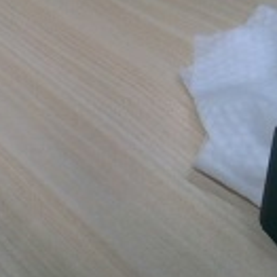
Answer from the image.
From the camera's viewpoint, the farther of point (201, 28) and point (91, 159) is point (201, 28).
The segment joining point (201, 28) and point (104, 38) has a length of 3.9 centimeters.
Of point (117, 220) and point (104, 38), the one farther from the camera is point (104, 38).
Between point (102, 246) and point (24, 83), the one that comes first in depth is point (102, 246).
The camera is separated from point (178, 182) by 15.1 centimeters.
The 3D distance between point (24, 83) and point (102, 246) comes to 6.9 centimeters.
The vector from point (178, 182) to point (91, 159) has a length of 2.9 centimeters.
